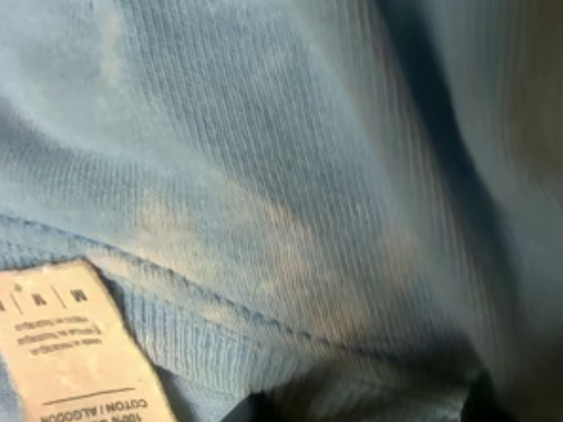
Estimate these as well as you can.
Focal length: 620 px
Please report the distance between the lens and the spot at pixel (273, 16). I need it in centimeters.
~7.9 cm.

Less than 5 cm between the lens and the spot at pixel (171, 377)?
Nope.

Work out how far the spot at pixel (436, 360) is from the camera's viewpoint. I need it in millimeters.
~86 mm.

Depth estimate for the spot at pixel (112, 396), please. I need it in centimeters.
~10.9 cm.

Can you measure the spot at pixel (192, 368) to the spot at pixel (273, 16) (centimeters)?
~5.4 cm.

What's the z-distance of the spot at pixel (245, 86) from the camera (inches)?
~3.2 in.

